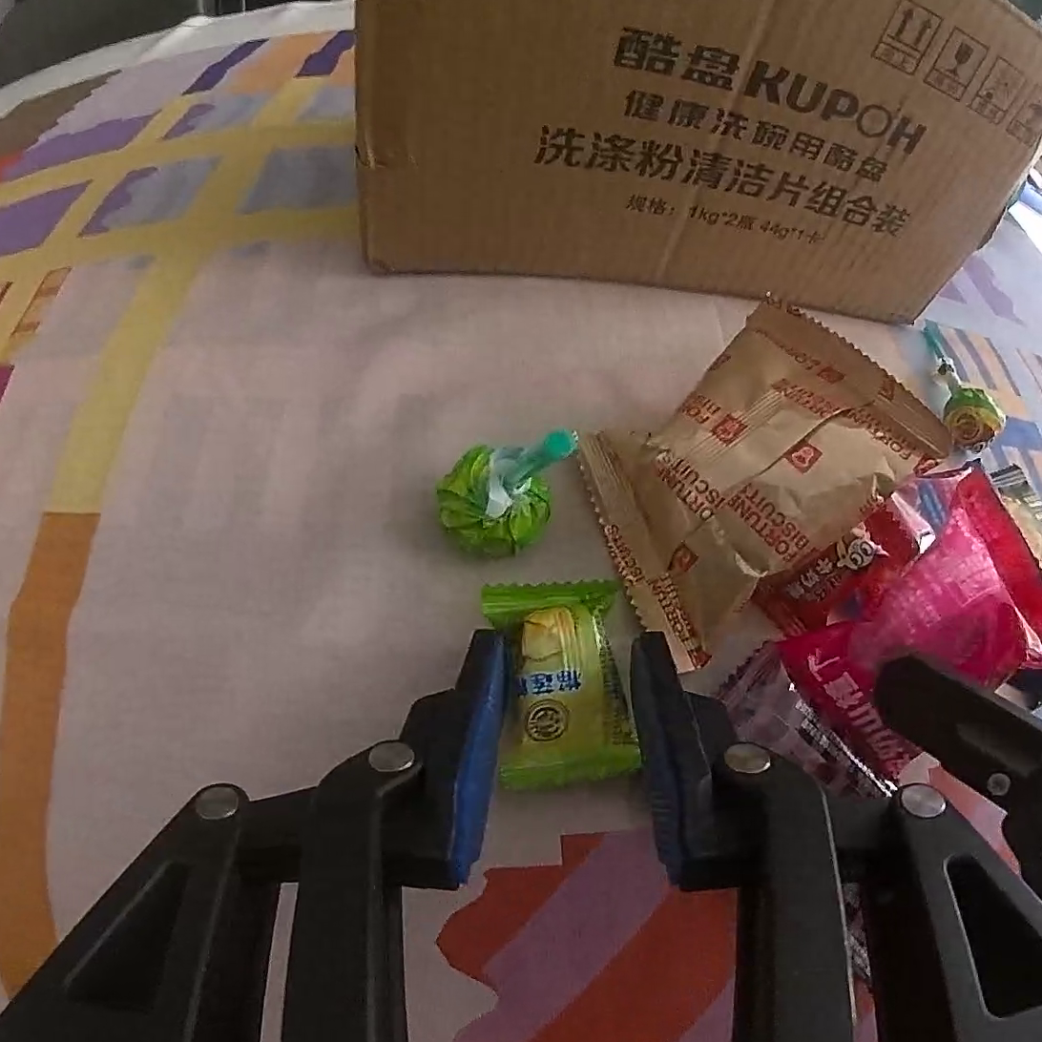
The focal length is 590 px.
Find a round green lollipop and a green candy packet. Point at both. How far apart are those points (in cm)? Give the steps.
Round green lollipop: pixel (491, 499), depth: about 11.9 cm
Green candy packet: pixel (566, 723), depth: about 10.9 cm
Gap in the image plane: about 4.6 cm
Depth gap = 11.9 - 10.9 = 1.0 cm
Distance = sqrt(gap in the image plane^2 + depth gap^2) = sqrt(4.6^2 + 1.0^2) = 4.7 cm
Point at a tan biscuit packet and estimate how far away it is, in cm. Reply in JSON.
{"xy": [794, 434], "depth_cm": 11.8}
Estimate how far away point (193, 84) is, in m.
0.265
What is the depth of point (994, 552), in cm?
10.4
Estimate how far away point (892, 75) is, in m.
0.115
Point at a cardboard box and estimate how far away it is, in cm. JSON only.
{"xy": [661, 68], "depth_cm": 12.0}
